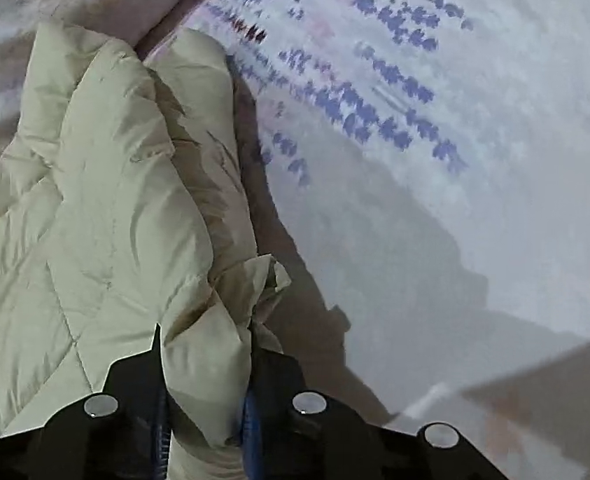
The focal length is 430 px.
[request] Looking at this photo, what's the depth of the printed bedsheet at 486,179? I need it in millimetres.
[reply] about 157 millimetres
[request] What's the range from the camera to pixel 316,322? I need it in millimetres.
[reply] about 178 millimetres
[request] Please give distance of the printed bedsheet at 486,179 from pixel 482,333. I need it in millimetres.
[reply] about 57 millimetres
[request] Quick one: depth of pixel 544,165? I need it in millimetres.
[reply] about 146 millimetres
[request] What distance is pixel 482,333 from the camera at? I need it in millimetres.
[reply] about 145 millimetres
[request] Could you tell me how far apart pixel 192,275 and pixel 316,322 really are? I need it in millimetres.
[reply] about 87 millimetres
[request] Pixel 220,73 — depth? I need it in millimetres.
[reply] about 209 millimetres
